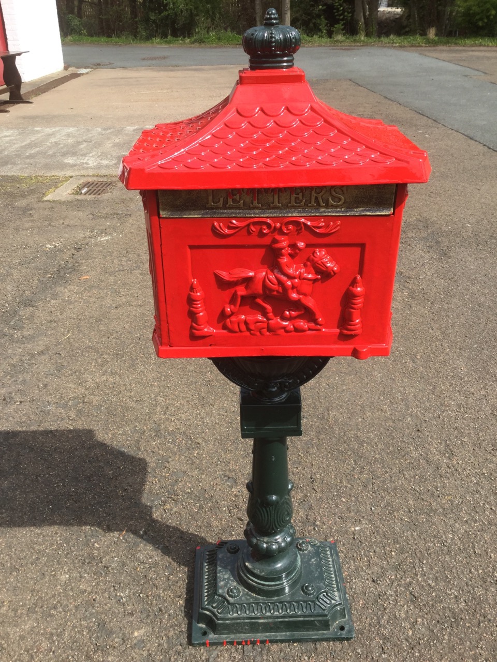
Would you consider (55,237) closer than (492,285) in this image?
No

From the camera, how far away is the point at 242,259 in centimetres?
157

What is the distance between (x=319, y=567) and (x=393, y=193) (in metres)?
1.57

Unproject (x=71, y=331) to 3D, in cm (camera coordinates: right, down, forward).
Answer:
(-127, 1, 422)

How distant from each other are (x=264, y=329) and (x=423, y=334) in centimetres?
278

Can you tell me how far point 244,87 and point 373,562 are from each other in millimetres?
1970

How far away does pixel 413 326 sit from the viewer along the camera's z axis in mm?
4262

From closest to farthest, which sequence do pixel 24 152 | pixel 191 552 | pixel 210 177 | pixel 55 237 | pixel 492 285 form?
pixel 210 177 → pixel 191 552 → pixel 492 285 → pixel 55 237 → pixel 24 152

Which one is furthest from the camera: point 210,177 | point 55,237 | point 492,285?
point 55,237

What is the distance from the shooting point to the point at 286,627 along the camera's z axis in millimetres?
2193

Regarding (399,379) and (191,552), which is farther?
(399,379)

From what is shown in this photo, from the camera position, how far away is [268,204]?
1486 mm

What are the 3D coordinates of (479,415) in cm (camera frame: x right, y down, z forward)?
(133, 48, 338)

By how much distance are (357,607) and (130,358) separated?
7.28 ft

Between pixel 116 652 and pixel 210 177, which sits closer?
pixel 210 177

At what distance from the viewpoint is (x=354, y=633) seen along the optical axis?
222 centimetres

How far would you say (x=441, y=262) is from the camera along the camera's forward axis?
5188mm

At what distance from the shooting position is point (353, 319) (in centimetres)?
164

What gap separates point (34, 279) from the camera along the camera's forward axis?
4934 mm

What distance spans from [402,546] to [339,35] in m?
26.1

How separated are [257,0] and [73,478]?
26019 millimetres

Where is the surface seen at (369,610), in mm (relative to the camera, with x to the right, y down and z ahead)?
(479, 1105, 2312)

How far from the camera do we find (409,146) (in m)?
1.57
